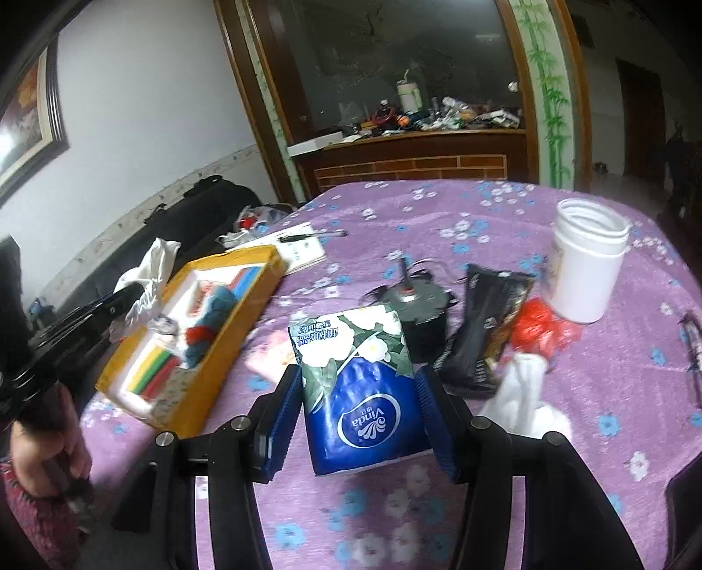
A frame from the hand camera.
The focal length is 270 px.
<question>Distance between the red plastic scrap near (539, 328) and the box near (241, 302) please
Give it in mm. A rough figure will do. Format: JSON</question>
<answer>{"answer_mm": 320}</answer>
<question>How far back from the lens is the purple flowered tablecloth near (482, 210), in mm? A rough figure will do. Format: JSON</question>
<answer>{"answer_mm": 441}</answer>
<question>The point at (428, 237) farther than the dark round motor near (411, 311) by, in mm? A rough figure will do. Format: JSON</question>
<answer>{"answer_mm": 192}</answer>
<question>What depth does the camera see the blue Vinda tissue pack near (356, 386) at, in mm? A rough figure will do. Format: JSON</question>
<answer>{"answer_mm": 106}</answer>
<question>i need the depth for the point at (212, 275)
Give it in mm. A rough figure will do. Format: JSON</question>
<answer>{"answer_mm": 466}</answer>
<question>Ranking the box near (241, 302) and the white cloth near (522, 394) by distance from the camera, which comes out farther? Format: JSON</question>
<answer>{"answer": "box"}</answer>
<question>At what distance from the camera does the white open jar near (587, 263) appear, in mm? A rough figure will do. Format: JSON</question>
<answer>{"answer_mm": 175}</answer>
